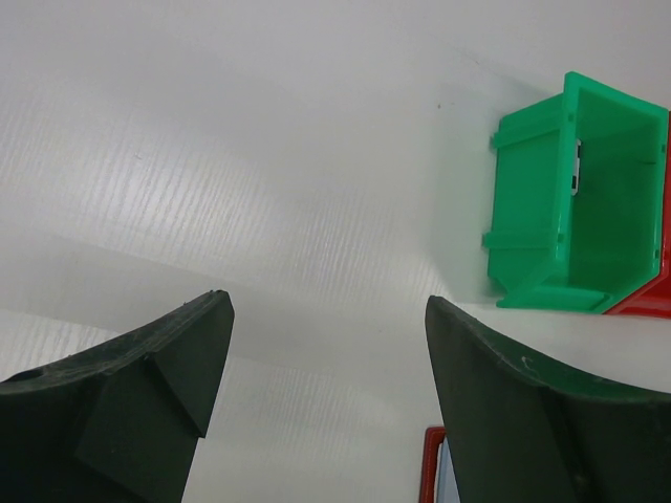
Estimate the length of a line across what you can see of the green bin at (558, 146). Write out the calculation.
Actual size ≈ 18.8 cm
Edges: (568, 310), (582, 75)
Size in pixels = √((582 − 568)² + (310 − 75)²) = 235 px
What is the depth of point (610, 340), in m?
0.42
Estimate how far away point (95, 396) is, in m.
0.07
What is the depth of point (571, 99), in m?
0.29
